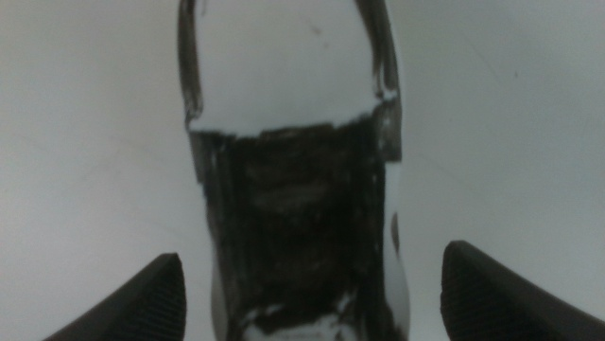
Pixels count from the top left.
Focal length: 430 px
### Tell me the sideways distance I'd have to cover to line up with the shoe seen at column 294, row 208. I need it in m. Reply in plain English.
The side-to-side move that centers the gripper on the shoe seen at column 294, row 208 is 0.007 metres to the left.

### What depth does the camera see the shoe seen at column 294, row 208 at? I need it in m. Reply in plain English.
The depth of the shoe seen at column 294, row 208 is 0.081 metres.

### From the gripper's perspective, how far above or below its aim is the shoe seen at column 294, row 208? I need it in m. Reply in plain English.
The gripper's vertical error to the shoe seen at column 294, row 208, expressed in its own frame, is 0.034 metres up.

